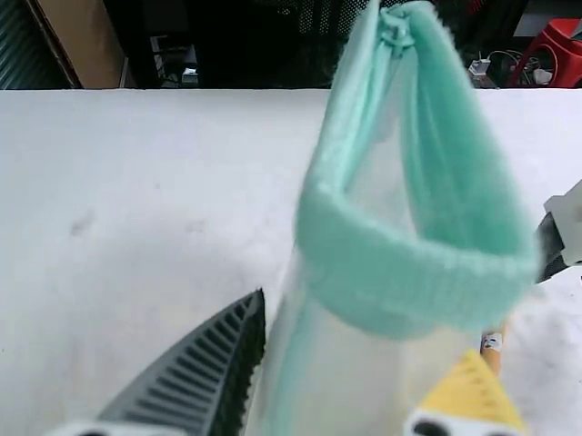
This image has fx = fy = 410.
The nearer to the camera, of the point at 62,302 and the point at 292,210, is the point at 62,302.
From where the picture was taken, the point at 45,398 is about 0.251 m away.
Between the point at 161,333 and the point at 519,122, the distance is 0.451 m.
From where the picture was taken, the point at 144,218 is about 0.354 m away.
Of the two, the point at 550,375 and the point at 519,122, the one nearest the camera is the point at 550,375.
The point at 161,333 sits 0.283 m from the camera.
